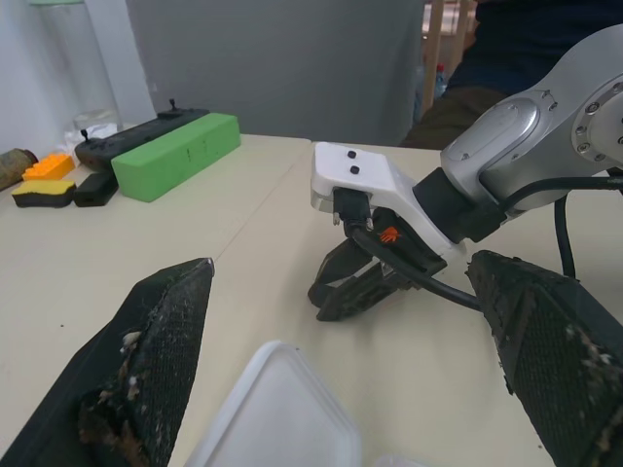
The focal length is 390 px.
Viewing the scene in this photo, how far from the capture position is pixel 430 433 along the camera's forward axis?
0.728 ft

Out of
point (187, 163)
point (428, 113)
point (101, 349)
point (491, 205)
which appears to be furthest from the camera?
point (428, 113)

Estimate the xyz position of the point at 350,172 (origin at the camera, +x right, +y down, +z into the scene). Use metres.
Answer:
(0.021, -0.036, 0.217)

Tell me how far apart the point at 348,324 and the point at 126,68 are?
75.1cm

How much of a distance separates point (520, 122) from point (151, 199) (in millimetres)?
423

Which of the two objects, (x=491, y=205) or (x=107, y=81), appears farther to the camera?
(x=107, y=81)

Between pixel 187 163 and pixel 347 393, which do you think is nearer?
pixel 347 393

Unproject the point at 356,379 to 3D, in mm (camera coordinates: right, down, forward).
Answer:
(29, 94, 253)

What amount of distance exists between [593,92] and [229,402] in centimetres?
21.3

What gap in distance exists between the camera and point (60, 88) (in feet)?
2.049

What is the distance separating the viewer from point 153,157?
1.580 ft

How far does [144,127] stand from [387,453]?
2.021 feet

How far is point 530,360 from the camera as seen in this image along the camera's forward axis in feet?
0.251

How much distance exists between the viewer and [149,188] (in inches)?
18.96

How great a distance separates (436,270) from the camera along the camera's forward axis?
24.3cm

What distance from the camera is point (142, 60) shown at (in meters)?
0.803

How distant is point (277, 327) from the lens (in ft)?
0.969

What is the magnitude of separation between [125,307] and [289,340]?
0.224 metres

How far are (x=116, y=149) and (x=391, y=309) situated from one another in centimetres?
45.6

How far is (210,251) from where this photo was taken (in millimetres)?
388

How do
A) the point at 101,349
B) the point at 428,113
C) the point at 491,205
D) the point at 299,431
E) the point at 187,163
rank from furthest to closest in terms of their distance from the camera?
the point at 428,113 → the point at 187,163 → the point at 491,205 → the point at 299,431 → the point at 101,349

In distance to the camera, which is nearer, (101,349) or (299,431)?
(101,349)

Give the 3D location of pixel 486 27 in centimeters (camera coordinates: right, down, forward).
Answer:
(39.0, -47.2, 86.3)
